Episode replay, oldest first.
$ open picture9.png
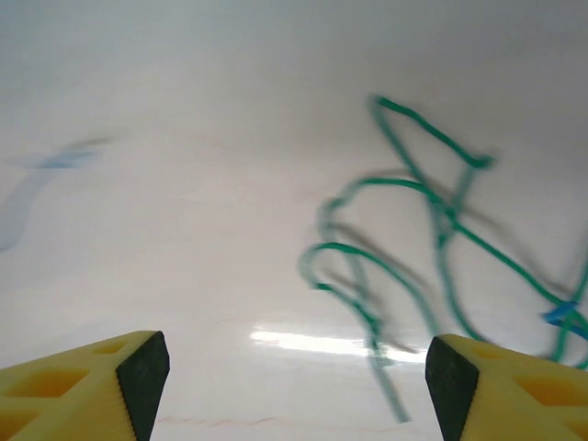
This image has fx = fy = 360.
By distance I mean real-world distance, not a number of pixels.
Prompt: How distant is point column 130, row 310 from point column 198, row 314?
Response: 6 cm.

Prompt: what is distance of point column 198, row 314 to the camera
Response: 23 cm.

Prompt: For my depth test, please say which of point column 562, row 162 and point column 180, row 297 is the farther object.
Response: Point column 180, row 297.

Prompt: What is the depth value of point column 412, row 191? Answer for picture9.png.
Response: 17 cm.

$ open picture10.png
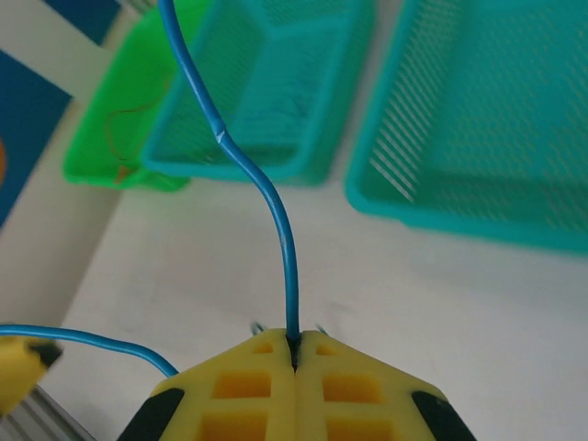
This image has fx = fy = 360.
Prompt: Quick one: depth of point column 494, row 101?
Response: 37 cm.

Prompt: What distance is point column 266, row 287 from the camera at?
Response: 43 cm.

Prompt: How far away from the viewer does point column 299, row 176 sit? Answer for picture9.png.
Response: 19 cm.

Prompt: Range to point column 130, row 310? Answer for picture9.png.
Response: 25 cm.

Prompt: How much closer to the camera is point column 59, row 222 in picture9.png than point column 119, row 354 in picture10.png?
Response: 25 cm.

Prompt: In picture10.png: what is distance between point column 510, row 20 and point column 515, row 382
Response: 37 cm.

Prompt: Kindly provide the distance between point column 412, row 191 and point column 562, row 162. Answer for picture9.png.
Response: 6 cm.

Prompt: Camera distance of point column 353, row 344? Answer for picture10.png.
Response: 36 cm.

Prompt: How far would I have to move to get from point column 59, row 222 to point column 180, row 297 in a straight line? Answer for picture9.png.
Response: 12 cm.

